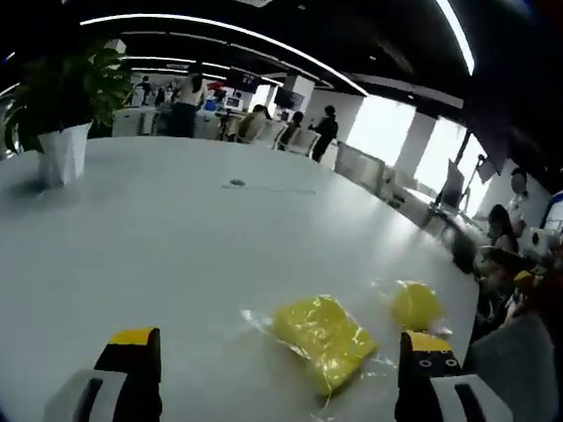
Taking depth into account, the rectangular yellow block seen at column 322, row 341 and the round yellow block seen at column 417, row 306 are 17.6 cm apart.
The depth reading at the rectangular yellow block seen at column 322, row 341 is 15.7 cm.
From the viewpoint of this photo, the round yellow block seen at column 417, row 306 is 23.2 cm away.
